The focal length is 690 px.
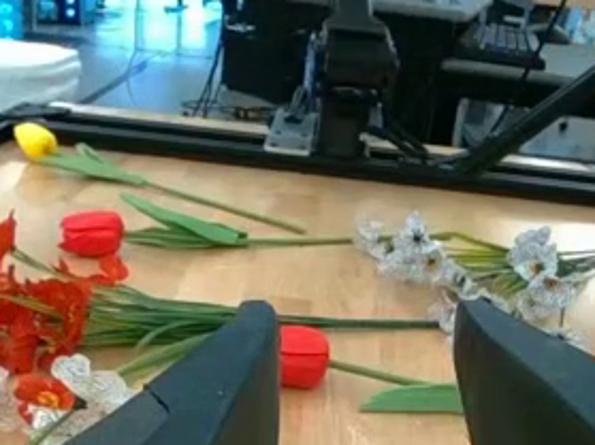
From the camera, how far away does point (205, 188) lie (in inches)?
26.87

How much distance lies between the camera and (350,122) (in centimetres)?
74.7

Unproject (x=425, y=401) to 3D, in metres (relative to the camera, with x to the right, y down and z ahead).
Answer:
(0.072, 0.101, 0.388)

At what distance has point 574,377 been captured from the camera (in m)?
0.08

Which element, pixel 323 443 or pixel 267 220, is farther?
pixel 267 220

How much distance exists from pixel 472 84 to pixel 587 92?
0.50m

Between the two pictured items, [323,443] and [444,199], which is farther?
[444,199]

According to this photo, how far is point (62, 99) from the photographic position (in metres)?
2.49

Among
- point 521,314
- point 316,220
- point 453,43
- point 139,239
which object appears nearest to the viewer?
point 521,314

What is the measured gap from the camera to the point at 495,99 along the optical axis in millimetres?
1208

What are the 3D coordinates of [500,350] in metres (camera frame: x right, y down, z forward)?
(0.026, 0.016, 0.088)

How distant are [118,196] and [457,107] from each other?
0.77 m

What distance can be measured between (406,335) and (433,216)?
0.770ft

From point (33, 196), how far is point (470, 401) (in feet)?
1.92

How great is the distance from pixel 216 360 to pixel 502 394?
3.7 centimetres

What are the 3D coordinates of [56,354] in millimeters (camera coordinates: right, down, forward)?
(-134, 74, 387)

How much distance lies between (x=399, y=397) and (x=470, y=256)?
18.3 cm

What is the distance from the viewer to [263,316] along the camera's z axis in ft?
0.33

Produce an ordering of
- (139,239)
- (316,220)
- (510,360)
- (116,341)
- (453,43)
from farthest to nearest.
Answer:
1. (453,43)
2. (316,220)
3. (139,239)
4. (116,341)
5. (510,360)

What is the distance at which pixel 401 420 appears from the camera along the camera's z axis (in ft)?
1.25

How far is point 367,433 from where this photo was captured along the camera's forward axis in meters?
0.37

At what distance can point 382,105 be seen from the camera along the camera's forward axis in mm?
772

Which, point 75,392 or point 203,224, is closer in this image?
point 75,392
